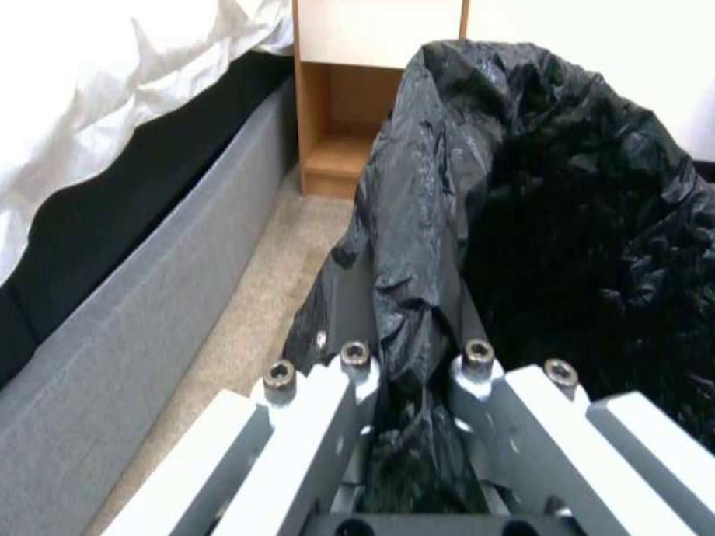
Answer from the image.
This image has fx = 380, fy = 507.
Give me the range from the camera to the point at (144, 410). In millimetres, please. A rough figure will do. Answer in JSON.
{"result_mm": 557}
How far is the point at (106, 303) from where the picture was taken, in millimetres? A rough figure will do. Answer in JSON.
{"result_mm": 489}
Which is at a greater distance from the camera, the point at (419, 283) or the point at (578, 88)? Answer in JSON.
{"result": "point at (578, 88)"}
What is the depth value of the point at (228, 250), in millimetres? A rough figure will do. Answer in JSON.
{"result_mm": 762}
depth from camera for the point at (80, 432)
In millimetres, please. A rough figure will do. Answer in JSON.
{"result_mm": 454}
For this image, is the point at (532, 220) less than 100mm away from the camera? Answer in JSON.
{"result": false}
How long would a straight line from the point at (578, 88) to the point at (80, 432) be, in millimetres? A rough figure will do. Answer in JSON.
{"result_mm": 560}
